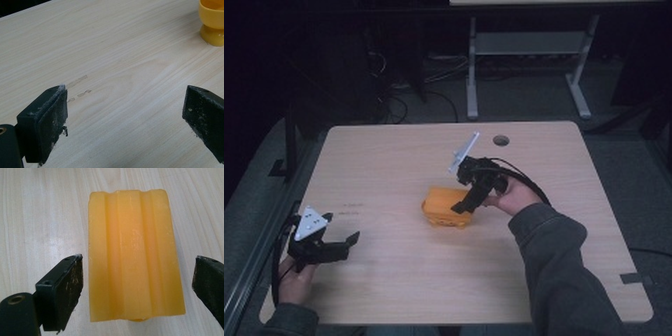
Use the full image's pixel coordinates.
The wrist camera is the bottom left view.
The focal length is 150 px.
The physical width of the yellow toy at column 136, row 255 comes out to seven centimetres.
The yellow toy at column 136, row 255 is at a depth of twelve centimetres.
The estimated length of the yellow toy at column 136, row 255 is eleven centimetres.
